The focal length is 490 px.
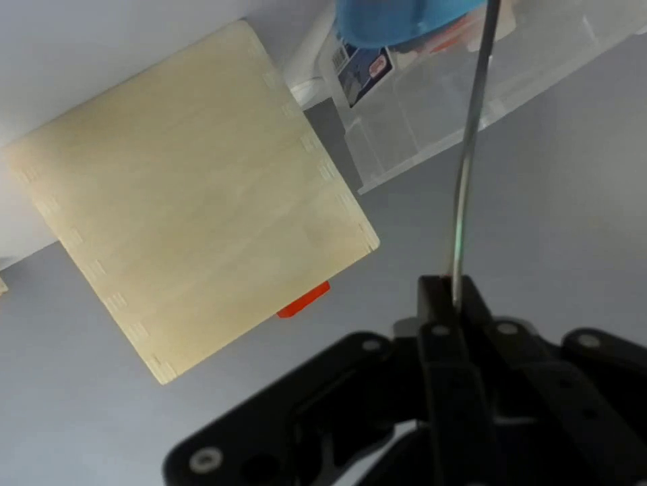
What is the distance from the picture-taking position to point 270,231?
26.9cm

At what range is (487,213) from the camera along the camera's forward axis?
61.4cm

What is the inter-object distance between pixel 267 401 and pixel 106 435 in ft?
1.611

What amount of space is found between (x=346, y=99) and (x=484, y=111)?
14.5 centimetres

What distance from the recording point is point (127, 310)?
0.871 ft

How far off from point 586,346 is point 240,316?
0.622ft

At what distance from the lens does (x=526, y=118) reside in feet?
2.085

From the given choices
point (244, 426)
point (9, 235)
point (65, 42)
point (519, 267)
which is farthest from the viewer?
point (519, 267)

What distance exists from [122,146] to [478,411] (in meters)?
0.233

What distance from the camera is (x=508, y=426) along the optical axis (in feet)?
0.304

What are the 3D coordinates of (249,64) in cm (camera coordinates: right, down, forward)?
(-3.9, -9.5, 26.6)

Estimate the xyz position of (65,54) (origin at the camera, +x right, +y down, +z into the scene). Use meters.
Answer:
(-0.104, -0.076, 0.209)

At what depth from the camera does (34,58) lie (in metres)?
0.200

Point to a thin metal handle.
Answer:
(474, 121)

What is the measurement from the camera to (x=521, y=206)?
625 mm

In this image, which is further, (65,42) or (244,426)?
(65,42)

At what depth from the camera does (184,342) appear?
26.7 cm
